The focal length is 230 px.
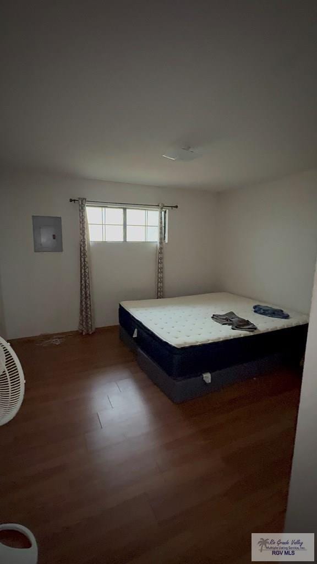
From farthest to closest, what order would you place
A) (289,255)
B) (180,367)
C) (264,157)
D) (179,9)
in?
(289,255) > (264,157) > (180,367) > (179,9)

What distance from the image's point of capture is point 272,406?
7.13 ft

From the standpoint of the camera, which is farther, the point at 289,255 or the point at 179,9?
the point at 289,255

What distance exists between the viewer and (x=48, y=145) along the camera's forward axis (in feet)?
7.44

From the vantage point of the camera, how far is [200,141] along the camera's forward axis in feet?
7.01

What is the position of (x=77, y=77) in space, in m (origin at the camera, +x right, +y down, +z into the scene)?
(-0.45, -1.14, 1.31)

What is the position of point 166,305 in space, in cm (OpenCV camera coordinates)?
(12, 35, 356)

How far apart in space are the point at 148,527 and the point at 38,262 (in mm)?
3241

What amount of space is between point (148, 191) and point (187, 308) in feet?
6.89

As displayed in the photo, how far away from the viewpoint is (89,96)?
147cm

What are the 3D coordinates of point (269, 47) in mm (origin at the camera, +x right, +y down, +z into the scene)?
(512, -1076, 1078)

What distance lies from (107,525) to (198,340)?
4.68 ft

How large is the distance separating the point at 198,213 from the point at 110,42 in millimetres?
3610

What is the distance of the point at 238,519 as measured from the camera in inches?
50.5

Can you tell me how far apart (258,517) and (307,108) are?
2516 mm

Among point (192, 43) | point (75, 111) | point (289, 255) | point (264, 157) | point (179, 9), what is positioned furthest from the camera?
point (289, 255)

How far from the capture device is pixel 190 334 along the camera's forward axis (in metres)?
2.46

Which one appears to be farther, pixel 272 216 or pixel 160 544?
pixel 272 216

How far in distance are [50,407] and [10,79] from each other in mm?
2432

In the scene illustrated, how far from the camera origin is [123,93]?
143 cm

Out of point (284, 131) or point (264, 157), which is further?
point (264, 157)

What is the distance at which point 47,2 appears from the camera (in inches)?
34.4

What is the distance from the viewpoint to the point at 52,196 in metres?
3.43
